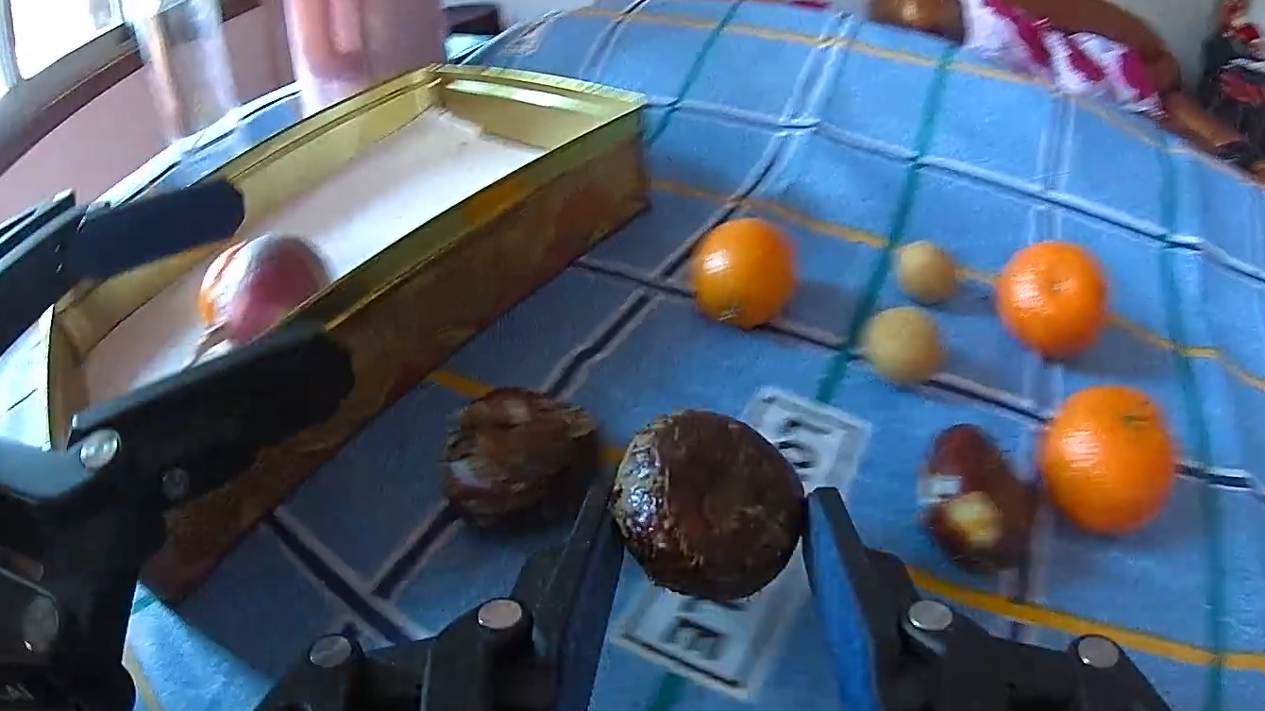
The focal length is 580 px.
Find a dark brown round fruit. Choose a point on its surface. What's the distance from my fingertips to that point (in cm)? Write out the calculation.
Where the fingertips would meet: pixel (713, 514), depth ~ 12.9 cm
Dark brown round fruit: pixel (710, 512), depth ~ 10.3 cm
Ahead = object depth - fingertip depth = 10.3 - 12.9 = -2.6 cm
Right of the fingertips ~ -0.1 cm
Down from the fingertips ~ -0.8 cm
Distance = sqrt(ahead**2 + right**2 + down**2) = sqrt((-2.6)**2 + (-0.1)**2 + (-0.8)**2) = 2.7 cm
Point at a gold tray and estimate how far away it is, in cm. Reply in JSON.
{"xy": [406, 307], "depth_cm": 16.9}
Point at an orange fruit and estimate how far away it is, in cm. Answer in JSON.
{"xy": [1108, 452], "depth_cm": 13.4}
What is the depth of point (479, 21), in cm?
160.1
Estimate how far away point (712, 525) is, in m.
0.10
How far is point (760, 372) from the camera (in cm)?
19.2
